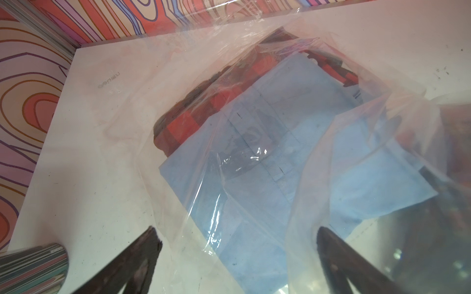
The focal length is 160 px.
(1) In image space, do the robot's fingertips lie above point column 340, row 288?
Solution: yes
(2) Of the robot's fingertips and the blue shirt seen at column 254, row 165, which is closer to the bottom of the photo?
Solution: the robot's fingertips
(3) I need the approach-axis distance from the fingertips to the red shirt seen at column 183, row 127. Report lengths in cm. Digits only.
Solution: 16.6
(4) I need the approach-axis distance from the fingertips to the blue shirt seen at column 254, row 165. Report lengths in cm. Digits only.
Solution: 11.8
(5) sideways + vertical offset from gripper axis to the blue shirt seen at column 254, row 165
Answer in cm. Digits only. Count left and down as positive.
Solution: -2.5, 3.3
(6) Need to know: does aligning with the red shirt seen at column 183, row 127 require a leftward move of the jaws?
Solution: yes
